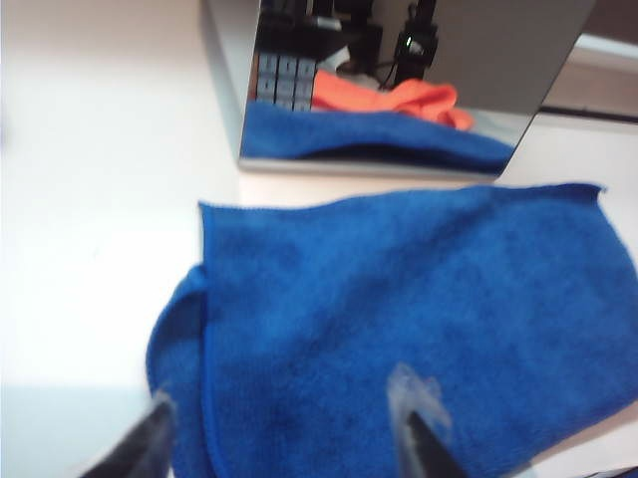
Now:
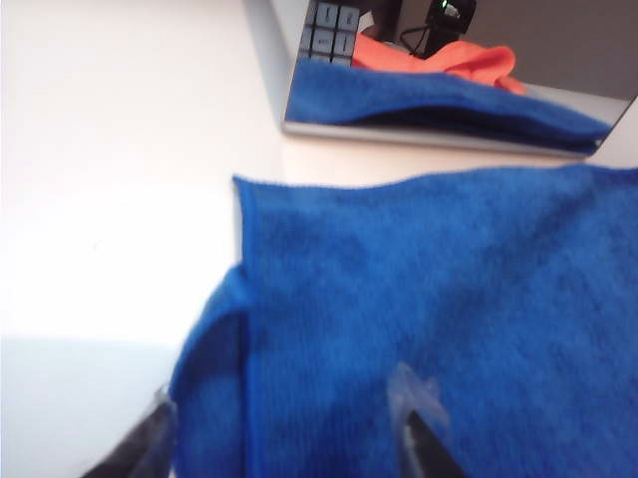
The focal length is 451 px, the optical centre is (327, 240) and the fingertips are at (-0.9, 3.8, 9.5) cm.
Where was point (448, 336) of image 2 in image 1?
[357, 311]
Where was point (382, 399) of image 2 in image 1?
[301, 351]
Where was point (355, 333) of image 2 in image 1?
[286, 309]
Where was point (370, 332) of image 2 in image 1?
[296, 307]
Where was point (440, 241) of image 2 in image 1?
[354, 245]
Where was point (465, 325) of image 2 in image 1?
[372, 304]
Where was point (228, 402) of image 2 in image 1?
[191, 355]
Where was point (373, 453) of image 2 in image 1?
[293, 385]
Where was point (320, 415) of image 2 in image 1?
[254, 360]
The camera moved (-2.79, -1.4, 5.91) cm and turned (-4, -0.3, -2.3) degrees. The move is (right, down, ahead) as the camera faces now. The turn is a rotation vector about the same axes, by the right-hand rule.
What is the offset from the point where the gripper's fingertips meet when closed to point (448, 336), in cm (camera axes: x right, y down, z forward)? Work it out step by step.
Same point in image 1: (357, 311)
Lens distortion: small
With the camera's turn undone = (357, 311) rotated by (4, 0.3, 2.3) degrees = (357, 280)
Disparity in x = 357 - 448 = -91 px
Pixels from centre = 357 - 327 = 30 px
Depth = (focal length · move right - pixels from centre · move ahead) / disparity = (451 · (-2.79) - 30 · 5.91) / (-91) = (-1258.29 - 177.3) / (-91) = -1435.59 / (-91) = 15.8 cm
Right of the camera = (x - centre x) · depth / focal length = (448 - 327) · 15.8 / 451 = 4.2 cm
Down from the camera = (y - centre y) · depth / focal length = (336 - 240) · 15.8 / 451 = 3.4 cm
From the fingertips = (right, down, depth) - fingertips = (4.2, 3.4, 15.8) - (-0.9, 3.8, 9.5) = (5.1, -0.4, 6.3) cm
Between the fingers? no
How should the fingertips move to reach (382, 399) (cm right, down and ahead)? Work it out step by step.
Same point in image 1: (301, 351)
Lens distortion: small
With the camera's turn undone = (301, 351) rotated by (4, 0.3, 2.3) degrees = (300, 317)
Disparity in x = 300 - 382 = -82 px
Pixels from centre = 300 - 327 = -27 px
Depth = (focal length · move right - pixels from centre · move ahead) / disparity = (451 · (-2.79) - (-27) · 5.91) / (-82) = (-1258.29 - (-159.57)) / (-82) = -1098.72 / (-82) = 13.4 cm
Right of the camera = (x - centre x) · depth / focal length = (382 - 327) · 13.4 / 451 = 1.6 cm
Down from the camera = (y - centre y) · depth / focal length = (399 - 240) · 13.4 / 451 = 4.7 cm
From the fingertips = (right, down, depth) - fingertips = (1.6, 4.7, 13.4) - (-0.9, 3.8, 9.5) = (2.5, 0.9, 3.9) cm
Between the fingers? no
